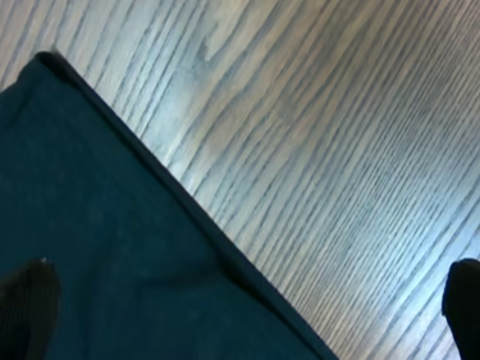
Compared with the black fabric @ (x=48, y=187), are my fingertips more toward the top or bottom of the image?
bottom

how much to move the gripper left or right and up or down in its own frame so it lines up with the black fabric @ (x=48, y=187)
0.114 m left / 0.055 m down

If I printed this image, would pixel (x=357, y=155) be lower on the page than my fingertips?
no

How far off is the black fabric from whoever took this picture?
about 0.231 m

